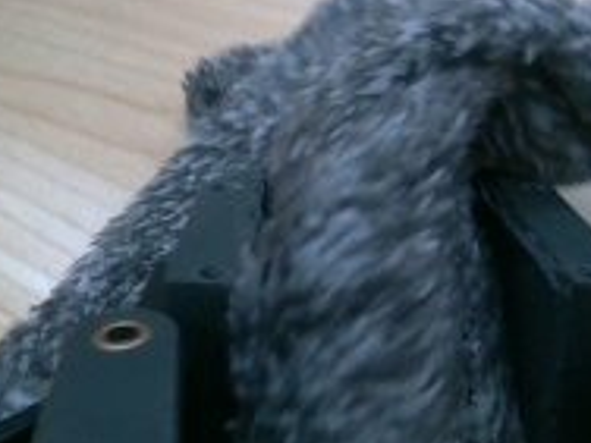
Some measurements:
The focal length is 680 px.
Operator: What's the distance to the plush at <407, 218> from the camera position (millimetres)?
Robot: approximately 72 millimetres
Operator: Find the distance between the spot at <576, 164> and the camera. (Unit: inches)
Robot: approximately 4 inches
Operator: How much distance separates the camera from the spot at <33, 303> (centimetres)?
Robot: approximately 16 centimetres
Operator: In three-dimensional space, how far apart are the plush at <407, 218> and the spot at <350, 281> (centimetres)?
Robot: approximately 1 centimetre
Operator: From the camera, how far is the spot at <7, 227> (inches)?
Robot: approximately 7 inches
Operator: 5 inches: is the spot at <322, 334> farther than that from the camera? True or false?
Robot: false
